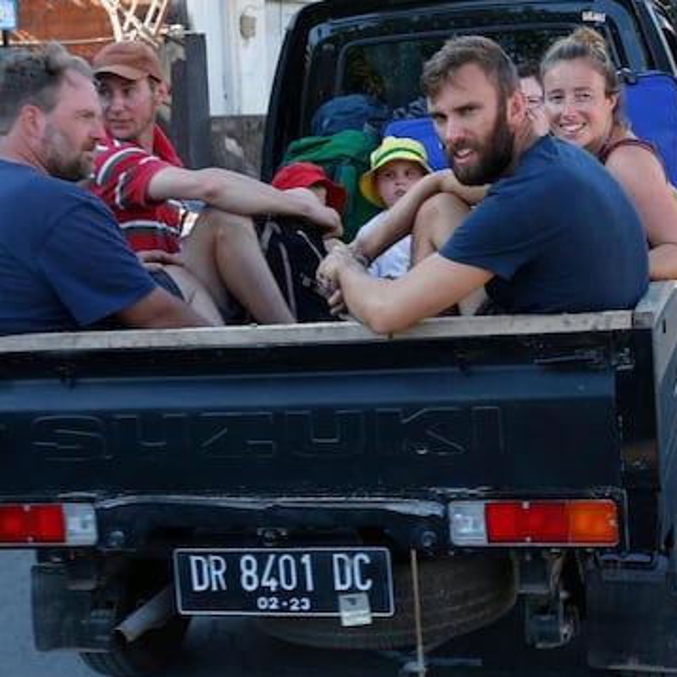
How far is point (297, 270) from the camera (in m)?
4.301
